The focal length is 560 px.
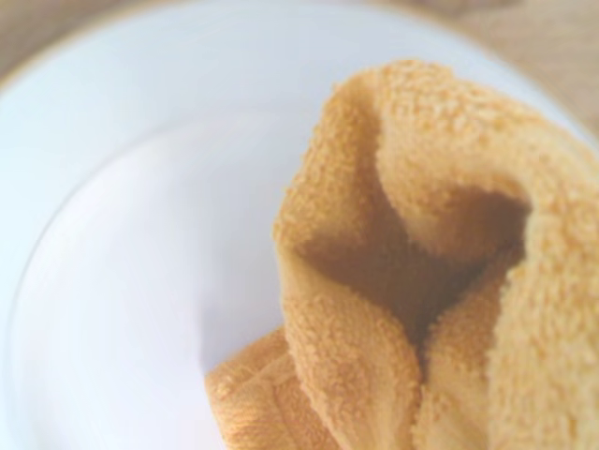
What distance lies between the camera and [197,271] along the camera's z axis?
184 mm

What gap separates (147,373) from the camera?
188mm

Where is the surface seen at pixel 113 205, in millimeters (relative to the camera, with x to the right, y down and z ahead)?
(-62, -7, 182)

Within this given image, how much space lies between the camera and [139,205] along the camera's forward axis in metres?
0.181

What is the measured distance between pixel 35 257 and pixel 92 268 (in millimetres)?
18

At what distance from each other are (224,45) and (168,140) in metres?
0.035

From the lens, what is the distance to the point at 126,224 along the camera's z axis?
0.182 m

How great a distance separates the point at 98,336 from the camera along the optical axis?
0.610 ft

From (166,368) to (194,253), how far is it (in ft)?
0.133

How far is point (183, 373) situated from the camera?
0.621 ft

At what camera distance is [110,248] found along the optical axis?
0.183 m

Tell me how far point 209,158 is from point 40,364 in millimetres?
87

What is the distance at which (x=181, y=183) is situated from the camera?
17.9 cm

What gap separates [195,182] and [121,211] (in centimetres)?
2.6

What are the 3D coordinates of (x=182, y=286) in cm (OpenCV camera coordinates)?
(-4.1, 1.9, 18.5)

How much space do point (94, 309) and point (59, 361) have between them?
0.067 ft

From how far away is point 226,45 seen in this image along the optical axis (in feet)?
0.544

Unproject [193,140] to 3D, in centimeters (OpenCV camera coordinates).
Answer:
(-3.6, -2.8, 17.7)
